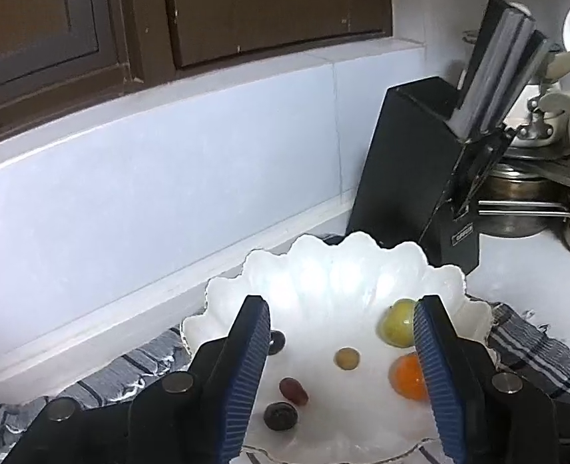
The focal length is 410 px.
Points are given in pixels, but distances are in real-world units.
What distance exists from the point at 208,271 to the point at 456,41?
1.675 ft

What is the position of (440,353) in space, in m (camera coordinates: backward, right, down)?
(-0.091, 0.037, 0.030)

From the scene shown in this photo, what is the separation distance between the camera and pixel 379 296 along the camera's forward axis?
17.48 inches

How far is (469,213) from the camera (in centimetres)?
43.8

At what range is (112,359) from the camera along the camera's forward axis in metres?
0.426

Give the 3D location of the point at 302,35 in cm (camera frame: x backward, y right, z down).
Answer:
(-50.0, 1.8, -25.9)

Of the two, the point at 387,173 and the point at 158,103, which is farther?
the point at 387,173

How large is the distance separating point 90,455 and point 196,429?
0.083ft

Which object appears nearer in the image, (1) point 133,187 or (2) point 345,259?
(1) point 133,187

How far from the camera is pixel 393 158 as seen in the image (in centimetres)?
42.3

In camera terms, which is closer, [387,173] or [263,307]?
[263,307]

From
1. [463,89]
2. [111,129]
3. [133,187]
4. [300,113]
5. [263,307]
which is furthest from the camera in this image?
[300,113]

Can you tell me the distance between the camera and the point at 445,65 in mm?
577

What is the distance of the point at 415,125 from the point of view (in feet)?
1.238

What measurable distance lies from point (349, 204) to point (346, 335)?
0.214 m

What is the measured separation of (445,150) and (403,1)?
333 millimetres

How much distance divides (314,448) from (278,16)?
0.481 metres

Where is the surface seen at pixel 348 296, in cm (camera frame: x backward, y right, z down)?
(-45.4, 7.1, 7.3)

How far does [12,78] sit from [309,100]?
372 millimetres

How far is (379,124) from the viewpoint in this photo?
420 millimetres

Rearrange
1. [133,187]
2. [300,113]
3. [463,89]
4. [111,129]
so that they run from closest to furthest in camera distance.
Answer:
[463,89] < [111,129] < [133,187] < [300,113]

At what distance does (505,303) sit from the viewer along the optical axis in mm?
423

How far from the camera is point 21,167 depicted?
315mm
